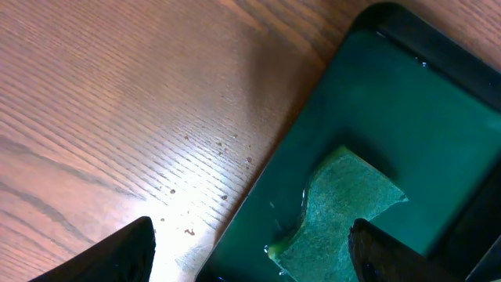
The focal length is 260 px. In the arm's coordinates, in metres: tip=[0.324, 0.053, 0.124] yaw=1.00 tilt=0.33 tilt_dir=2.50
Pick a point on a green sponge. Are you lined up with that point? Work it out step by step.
Green sponge: pixel (352, 193)
Where the gripper would land: (248, 160)
Error right in the image ≈ 0.085 m
Error up in the image ≈ -0.021 m
Image right, in the arm's axes = (cos(yaw), sin(yaw)) = (cos(1.00), sin(1.00)) = (0.540, 0.841)
Image up, in the arm's axes = (-sin(yaw), cos(yaw)) = (-0.841, 0.540)
Move = error right * image right + error up * image up = 0.085 * (0.540, 0.841) + (-0.021) * (-0.841, 0.540) = (0.064, 0.060) m
Goal = tip + move = (0.324, 0.053) + (0.064, 0.060) = (0.388, 0.113) m
Length of the move = sqrt(0.064^2 + 0.060^2) = 0.088 m
Lined up (within 0.02 m)? 0.088 >= 0.02, so no
